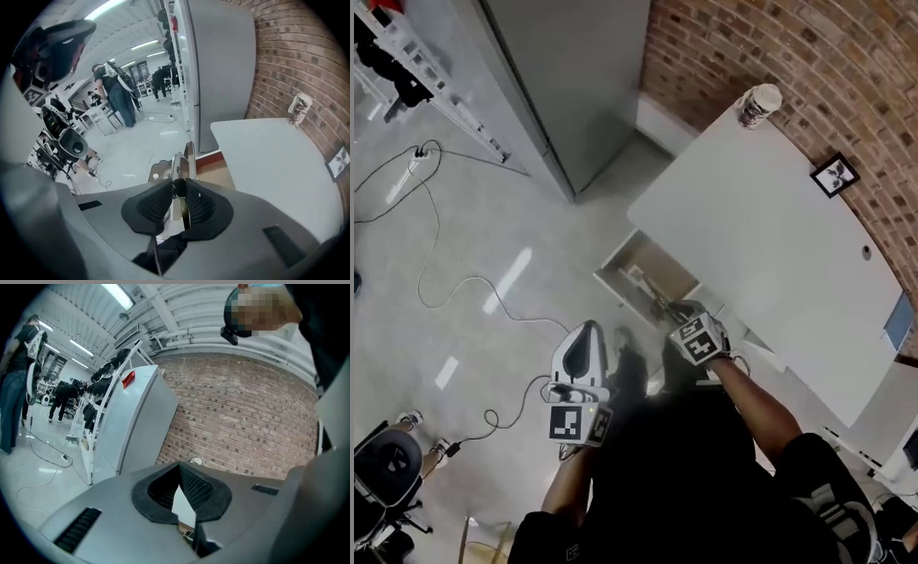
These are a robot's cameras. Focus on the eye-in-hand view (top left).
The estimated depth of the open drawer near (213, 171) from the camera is 0.41 m.
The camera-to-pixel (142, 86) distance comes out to 3.36 m.
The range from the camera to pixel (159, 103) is 2.59 m.
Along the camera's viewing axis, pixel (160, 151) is 1.27 m out.
